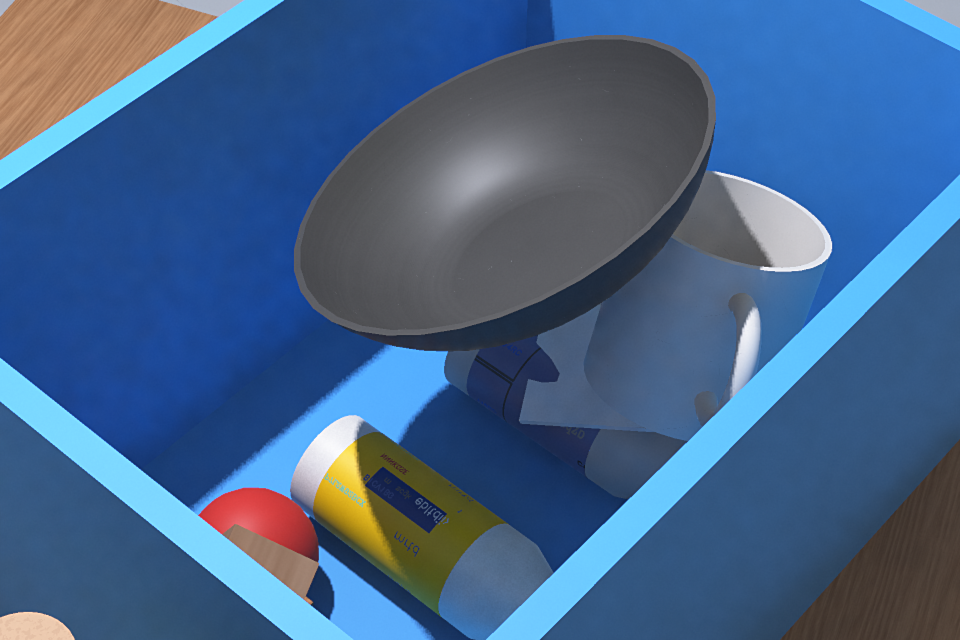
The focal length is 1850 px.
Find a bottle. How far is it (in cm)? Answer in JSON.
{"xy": [417, 527], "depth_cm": 82.0}
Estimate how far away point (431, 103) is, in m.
0.827
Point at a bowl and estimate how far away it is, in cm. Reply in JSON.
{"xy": [510, 195], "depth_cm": 81.6}
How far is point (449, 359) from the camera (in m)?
0.905
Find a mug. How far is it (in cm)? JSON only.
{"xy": [708, 307], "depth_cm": 76.0}
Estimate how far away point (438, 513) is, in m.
0.821
